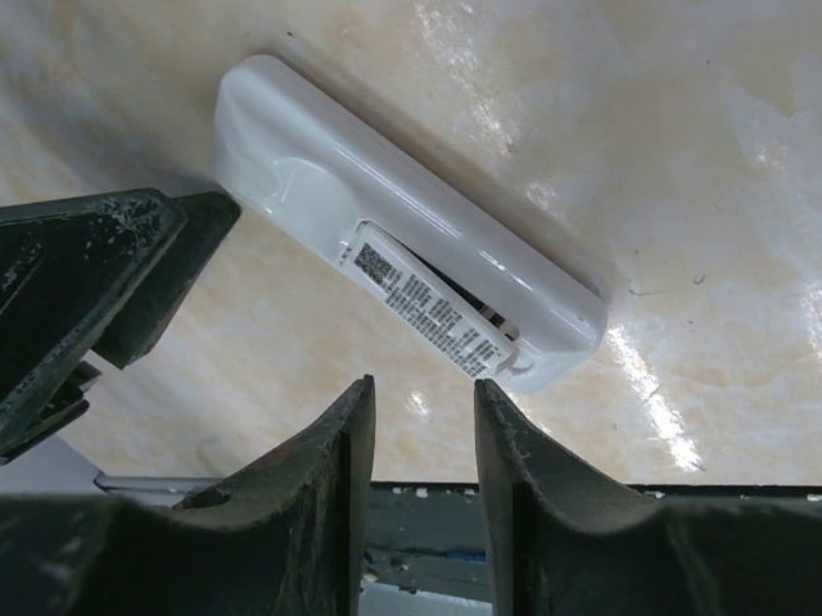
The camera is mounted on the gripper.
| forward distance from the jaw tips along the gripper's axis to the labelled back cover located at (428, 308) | 0.03 meters. |
